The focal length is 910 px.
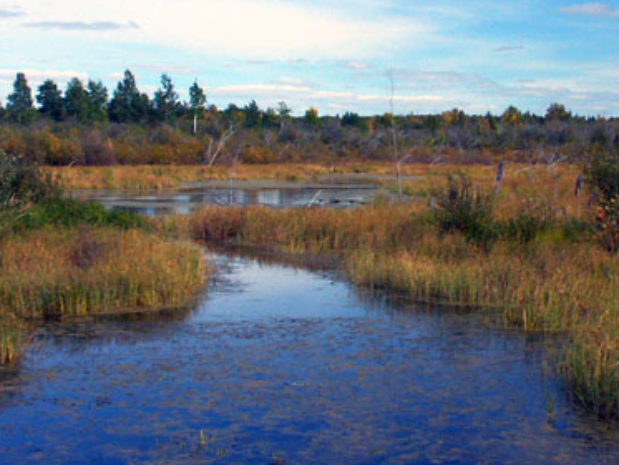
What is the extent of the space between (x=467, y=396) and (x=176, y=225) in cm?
1454

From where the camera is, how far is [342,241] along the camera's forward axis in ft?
67.1

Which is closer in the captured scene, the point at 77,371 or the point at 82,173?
the point at 77,371

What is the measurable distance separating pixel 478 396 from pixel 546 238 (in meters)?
7.82

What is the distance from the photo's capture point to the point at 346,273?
685 inches

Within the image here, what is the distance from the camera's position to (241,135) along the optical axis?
64.6m

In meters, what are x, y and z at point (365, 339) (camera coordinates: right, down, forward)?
(0.71, 1.35, 11.78)

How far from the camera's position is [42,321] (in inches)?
499

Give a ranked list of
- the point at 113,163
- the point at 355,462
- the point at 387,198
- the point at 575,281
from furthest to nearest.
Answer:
the point at 113,163 > the point at 387,198 > the point at 575,281 > the point at 355,462

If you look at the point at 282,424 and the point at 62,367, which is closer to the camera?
the point at 282,424

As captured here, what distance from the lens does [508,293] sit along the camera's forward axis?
45.9 feet

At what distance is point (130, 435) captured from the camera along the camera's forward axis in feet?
26.0

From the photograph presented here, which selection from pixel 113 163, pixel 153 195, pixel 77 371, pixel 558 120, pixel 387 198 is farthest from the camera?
pixel 558 120

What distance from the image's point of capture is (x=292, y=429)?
8.14 m

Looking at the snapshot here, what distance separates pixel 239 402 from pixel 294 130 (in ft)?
219

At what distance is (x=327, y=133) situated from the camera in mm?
73866

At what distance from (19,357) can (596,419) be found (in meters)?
6.24

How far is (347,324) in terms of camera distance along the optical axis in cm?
1273

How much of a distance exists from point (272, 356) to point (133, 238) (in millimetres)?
6862

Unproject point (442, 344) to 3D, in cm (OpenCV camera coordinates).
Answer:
(165, 139, 1163)

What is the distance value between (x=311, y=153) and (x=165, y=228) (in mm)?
44247

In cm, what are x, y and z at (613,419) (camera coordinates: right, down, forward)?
(274, 168, 859)

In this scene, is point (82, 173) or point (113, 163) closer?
point (82, 173)
